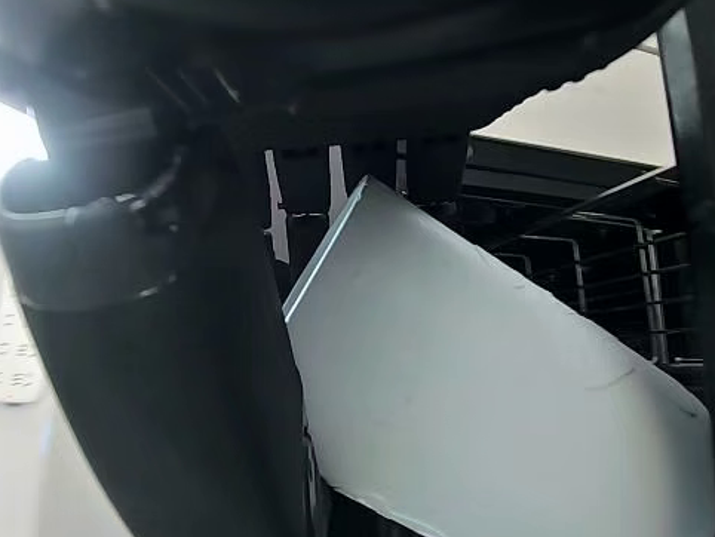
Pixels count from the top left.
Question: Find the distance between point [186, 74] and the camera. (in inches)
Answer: 2.1 in

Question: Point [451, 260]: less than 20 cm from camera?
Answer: yes

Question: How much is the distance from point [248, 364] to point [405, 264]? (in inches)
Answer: 1.9 in

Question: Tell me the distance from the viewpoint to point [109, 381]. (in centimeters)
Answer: 6.1 cm

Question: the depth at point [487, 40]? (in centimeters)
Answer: 5.4 cm

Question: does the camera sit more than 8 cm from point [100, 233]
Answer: no

